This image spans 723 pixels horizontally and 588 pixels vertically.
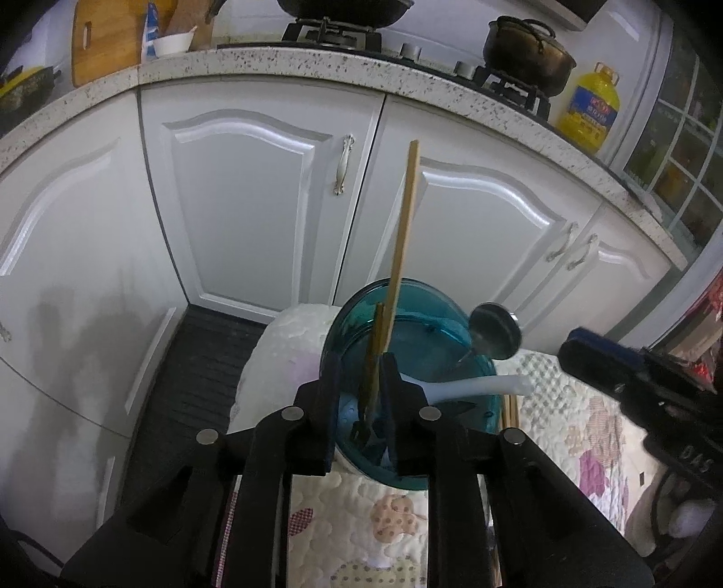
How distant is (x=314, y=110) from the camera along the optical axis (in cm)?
33.6

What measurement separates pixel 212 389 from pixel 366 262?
1.779ft

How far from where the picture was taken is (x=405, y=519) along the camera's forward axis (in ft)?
0.616

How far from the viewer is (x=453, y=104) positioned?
11.33 inches

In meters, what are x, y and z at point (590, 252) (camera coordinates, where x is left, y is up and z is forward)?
(-0.502, 0.094, 0.440)

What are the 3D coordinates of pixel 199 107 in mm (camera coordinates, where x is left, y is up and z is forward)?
(261, 309, 324)

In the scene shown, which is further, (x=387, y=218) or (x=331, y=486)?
(x=387, y=218)

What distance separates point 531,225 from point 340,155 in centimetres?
36.0

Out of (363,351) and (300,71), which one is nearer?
(363,351)

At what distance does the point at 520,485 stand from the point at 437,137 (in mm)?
417

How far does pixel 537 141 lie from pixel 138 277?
2.629 feet

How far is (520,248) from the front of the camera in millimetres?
476

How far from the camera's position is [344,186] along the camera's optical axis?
0.433 meters

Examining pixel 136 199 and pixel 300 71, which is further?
pixel 136 199

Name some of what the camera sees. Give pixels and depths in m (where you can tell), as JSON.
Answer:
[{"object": "tall wooden stick", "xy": [402, 244]}, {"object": "teal container", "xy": [470, 371], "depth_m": 0.179}, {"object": "brown-handled utensil", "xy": [374, 358]}, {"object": "metal ladle", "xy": [495, 328], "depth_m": 0.154}]

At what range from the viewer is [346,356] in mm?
164

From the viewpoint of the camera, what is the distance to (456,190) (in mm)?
412

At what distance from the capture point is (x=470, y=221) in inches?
17.78
